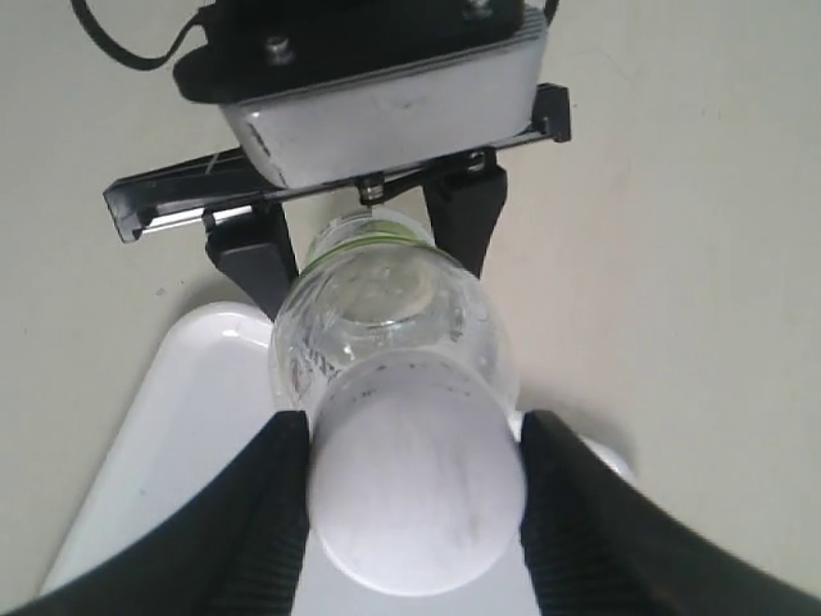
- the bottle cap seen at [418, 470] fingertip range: 0.025 meters.
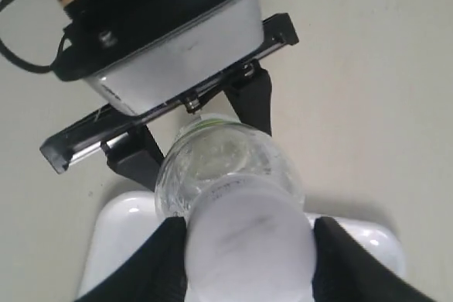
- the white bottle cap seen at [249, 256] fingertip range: 0.023 meters.
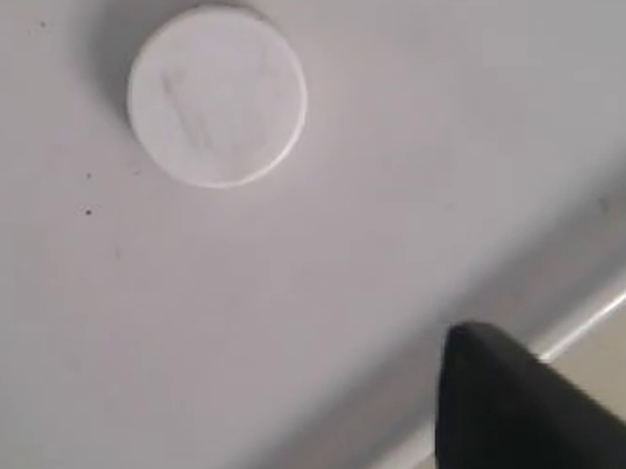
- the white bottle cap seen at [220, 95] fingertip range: 0.096 meters.
